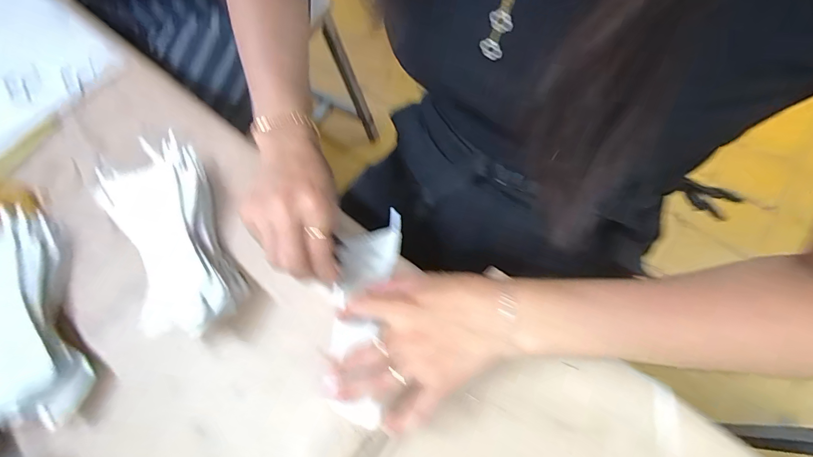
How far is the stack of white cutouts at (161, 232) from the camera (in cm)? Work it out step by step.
Endpoints: (140, 137), (210, 325)
True size: about 18.0 cm
Size in pixels = sqrt((210 - 140)^2 + (325 - 137)^2) = 201 px
Focal length: about 380 px
Depth = focal length * true size / size in pixels = 380 * 18.0 / 201 = 34.0 cm
